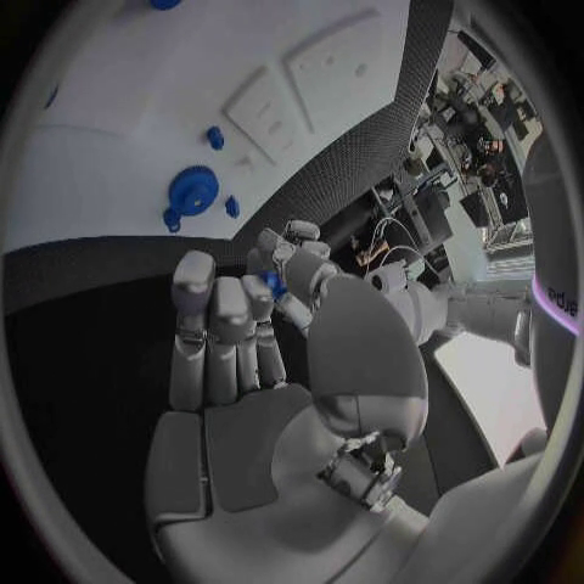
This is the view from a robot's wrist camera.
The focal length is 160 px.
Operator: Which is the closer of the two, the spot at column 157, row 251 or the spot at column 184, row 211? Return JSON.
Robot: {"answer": "spot at column 184, row 211"}
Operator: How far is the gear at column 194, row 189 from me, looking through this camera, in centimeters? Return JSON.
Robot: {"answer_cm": 15.1}
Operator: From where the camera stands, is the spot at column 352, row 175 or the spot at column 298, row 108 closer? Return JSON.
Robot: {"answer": "spot at column 298, row 108"}
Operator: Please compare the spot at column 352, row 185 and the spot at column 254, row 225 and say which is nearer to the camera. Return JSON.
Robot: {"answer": "spot at column 254, row 225"}
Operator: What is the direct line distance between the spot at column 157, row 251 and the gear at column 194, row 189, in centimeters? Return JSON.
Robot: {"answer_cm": 13.4}
